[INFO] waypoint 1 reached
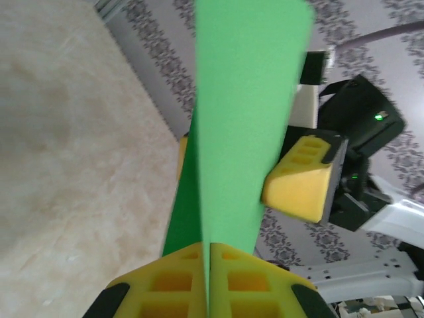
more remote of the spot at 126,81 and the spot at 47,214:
The spot at 126,81
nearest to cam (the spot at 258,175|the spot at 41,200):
The spot at 258,175
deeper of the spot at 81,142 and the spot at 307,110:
The spot at 81,142
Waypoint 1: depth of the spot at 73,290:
0.295 metres
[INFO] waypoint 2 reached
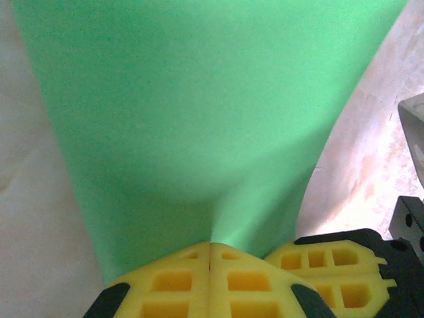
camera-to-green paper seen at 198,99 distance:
0.069 metres
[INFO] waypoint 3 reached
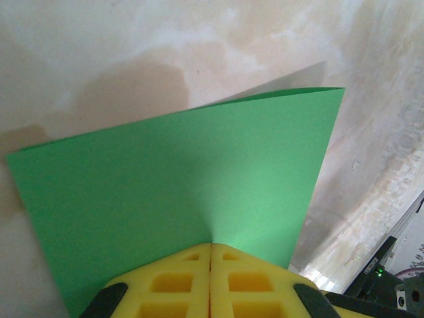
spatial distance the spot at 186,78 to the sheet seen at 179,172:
0.023 metres
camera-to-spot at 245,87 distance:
0.074 metres
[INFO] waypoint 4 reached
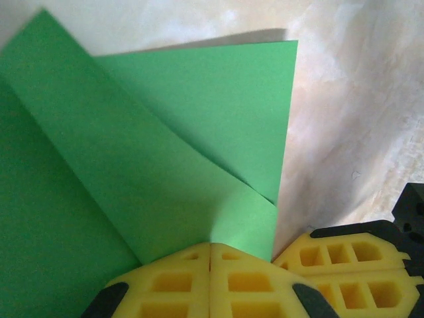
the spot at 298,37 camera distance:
0.088 metres
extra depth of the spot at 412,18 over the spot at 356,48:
0.029 metres
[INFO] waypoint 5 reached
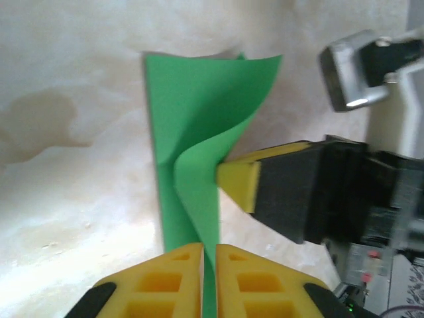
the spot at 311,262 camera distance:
0.314 metres
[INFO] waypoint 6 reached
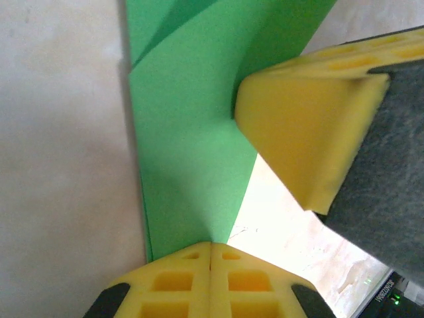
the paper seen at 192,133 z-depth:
0.073 metres
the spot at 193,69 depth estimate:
0.067 metres
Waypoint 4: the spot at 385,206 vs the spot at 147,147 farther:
The spot at 385,206
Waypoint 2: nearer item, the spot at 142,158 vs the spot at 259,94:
The spot at 142,158
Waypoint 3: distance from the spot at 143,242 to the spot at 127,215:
0.012 metres
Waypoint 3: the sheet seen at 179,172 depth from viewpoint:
0.066 metres
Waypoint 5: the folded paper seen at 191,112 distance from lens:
0.163 metres
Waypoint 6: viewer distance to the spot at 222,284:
0.065 metres
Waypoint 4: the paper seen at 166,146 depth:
0.064 metres
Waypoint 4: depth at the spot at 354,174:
0.167 metres
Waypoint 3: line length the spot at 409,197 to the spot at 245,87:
0.474 metres
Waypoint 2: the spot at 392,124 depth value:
0.216 metres
